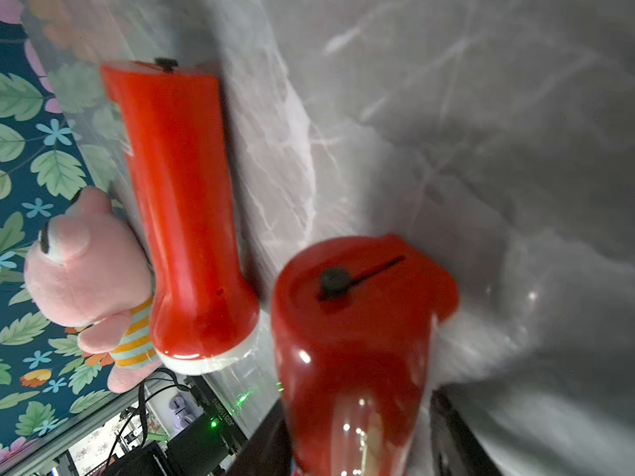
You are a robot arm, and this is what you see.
How far must I translate sideways so my jaws align with the red flashlight @ x=204, y=318?
a. left by 0.065 m
b. right by 0.065 m
a

Along the tool's pointing axis, how far past the tip is the red flashlight @ x=204, y=318?
a. 0.017 m
b. 0.036 m
b

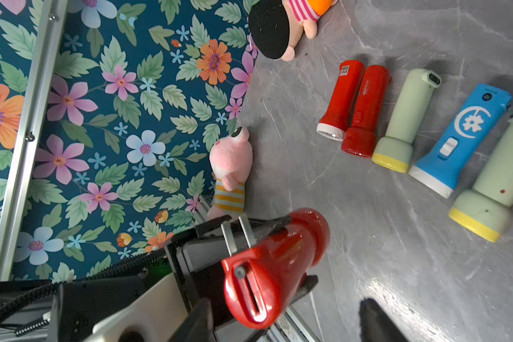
How far must I translate sideways so my jaws align with the small red flashlight @ x=331, y=128?
a. right by 0.077 m
b. left by 0.077 m
a

Along the tool's pointing axis, how far past the tip is the small red flashlight @ x=331, y=128?
a. 0.578 m
b. 1.084 m
c. 0.164 m
d. 0.308 m
d

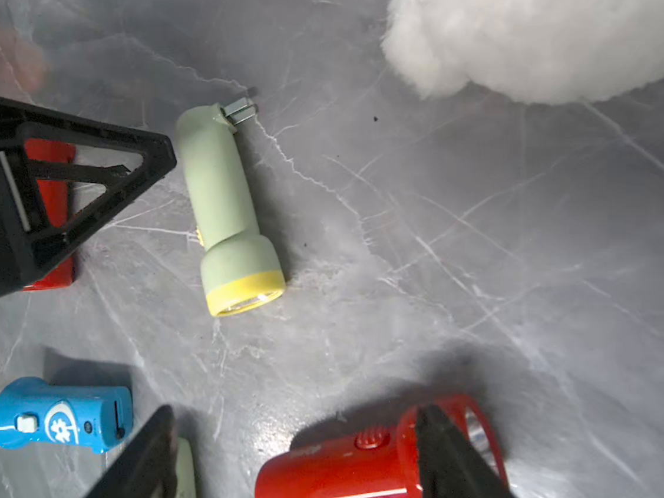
How far must I translate sideways so my jaws align with the green flashlight?
a. left by 0.026 m
b. right by 0.026 m
a

Along the tool's pointing axis, how far past the tip is the green flashlight?
a. 0.116 m
b. 0.060 m
a

